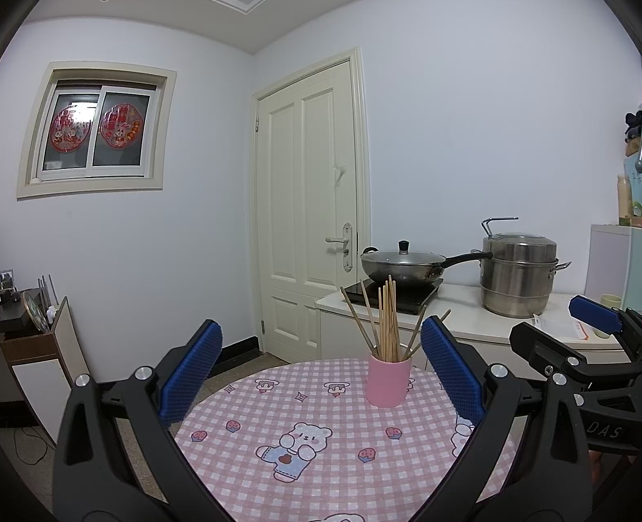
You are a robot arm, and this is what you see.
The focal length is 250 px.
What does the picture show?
Black gripper arms with blue pads reach over a round table with a pink checked cover and a pink cup of sticks, with a pan and a steel pot on a white counter behind.
Estimate depth: pixel (261, 285). Use m.
1.84 metres
Next, the distance between the pink cup near (388, 382) and pixel (178, 438). Use m.
0.39 metres
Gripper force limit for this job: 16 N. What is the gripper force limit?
16 N
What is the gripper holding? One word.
Nothing
